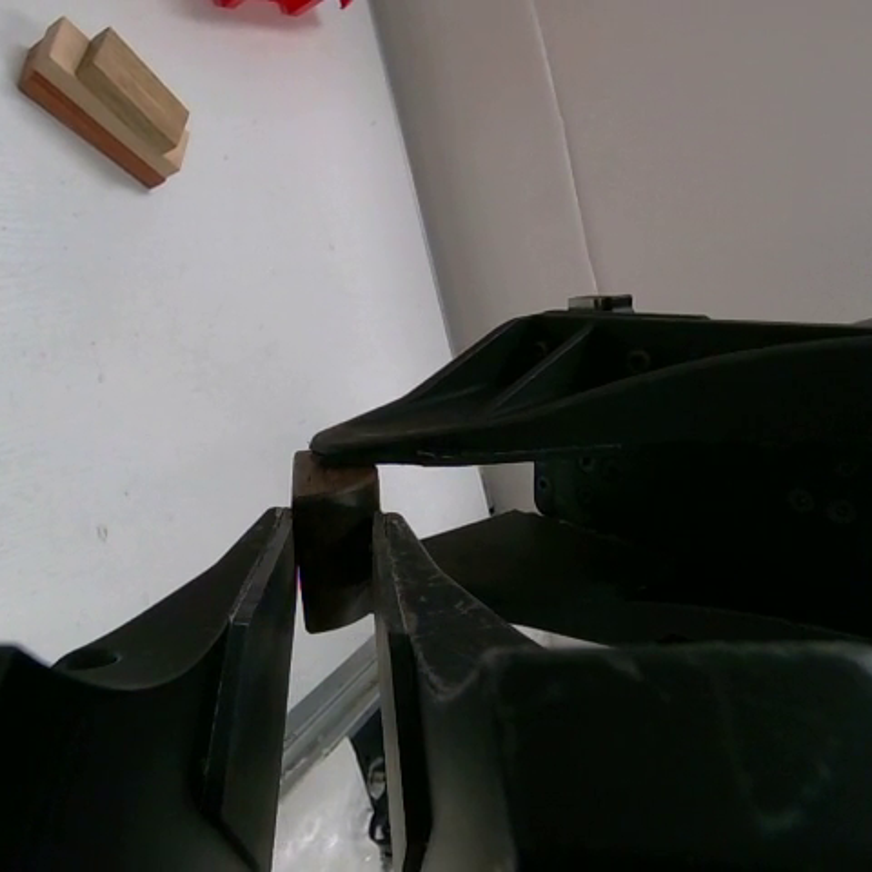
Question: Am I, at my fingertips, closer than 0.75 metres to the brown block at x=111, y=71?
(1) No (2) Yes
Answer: (2)

